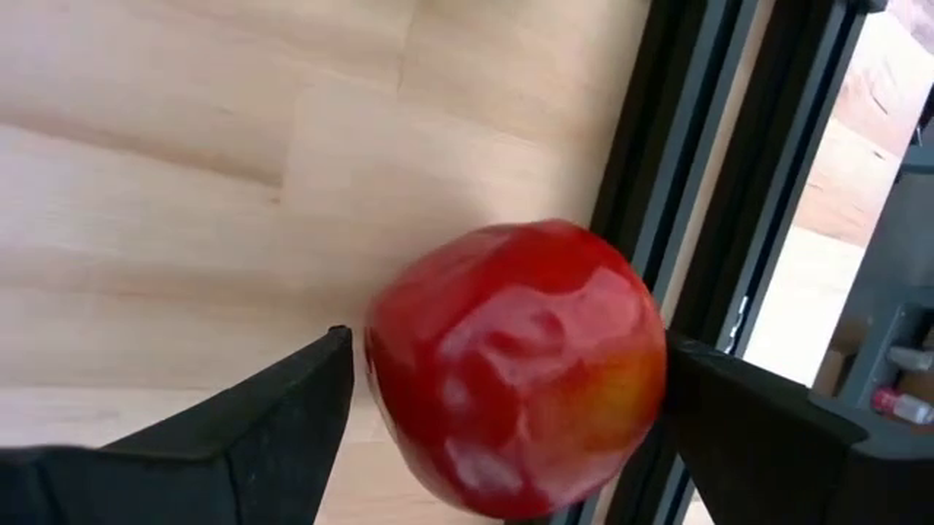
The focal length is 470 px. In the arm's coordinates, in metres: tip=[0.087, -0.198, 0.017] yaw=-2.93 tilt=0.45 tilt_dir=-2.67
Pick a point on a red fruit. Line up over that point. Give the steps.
Red fruit: at (517, 334)
Spot straight below the gripper: (509, 345)
Offset right in the image ≈ -0.013 m
Offset up in the image ≈ 0.013 m
Image right, in the arm's axes = (cos(yaw), sin(yaw)) = (cos(-2.93), sin(-2.93)) = (-0.978, -0.210)
Image up, in the arm's axes = (-sin(yaw), cos(yaw)) = (0.210, -0.978)
Move = offset right · image right + offset up · image up = -0.013 · (-0.978, -0.210) + 0.013 · (0.210, -0.978) = (0.015, -0.010) m
Goal = tip + move = (0.087, -0.198) + (0.015, -0.010) = (0.102, -0.208) m
Distance to move = √(0.015² + (-0.010)²) = 0.018 m
Lined up before the move (within 0.02 m)? 0.018 < 0.02, so yes
